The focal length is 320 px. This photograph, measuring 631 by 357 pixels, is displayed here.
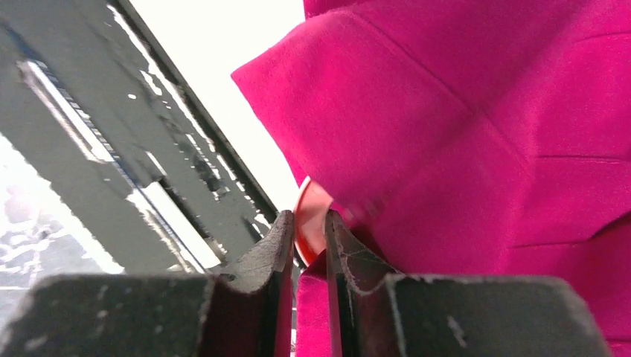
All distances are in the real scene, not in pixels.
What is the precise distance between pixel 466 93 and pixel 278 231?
4.23 inches

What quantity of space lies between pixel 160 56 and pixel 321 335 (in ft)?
0.587

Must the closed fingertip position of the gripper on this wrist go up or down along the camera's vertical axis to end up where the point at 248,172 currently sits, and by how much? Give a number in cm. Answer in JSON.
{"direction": "up", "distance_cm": 2.1}

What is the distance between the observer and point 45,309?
3.2 centimetres

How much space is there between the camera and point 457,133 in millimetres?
150

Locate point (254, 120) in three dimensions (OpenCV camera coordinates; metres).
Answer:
(-0.035, -0.035, 0.190)

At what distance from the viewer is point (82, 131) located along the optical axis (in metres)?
0.199

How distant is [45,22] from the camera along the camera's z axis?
181 millimetres

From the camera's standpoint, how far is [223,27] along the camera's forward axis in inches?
6.90

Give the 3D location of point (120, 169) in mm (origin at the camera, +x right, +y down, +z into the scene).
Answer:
(-124, -6, 205)

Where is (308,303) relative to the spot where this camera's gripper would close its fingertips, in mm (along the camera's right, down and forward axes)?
(-1, 46, 14)

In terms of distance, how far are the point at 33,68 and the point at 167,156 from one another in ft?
0.300

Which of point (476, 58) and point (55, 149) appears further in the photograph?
point (55, 149)

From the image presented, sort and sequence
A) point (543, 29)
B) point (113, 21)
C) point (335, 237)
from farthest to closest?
point (113, 21) > point (543, 29) > point (335, 237)

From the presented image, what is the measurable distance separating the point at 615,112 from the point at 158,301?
0.203 metres

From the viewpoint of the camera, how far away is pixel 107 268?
23.0 centimetres

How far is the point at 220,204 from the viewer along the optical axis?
209mm

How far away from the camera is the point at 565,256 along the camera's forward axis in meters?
0.169

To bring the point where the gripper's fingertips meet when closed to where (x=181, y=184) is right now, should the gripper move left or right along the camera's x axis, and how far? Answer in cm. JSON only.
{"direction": "left", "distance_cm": 8.4}

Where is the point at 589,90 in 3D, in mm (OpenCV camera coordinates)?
(130, -42, 150)

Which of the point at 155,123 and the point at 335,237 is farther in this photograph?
the point at 155,123

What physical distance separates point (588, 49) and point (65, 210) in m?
0.314

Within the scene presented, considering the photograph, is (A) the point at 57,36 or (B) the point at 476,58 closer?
(B) the point at 476,58

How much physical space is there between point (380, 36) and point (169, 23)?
4.61 inches

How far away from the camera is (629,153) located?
0.508 feet

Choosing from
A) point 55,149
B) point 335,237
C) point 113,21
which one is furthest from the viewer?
point 55,149

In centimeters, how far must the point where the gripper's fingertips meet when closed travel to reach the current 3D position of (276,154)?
6.0
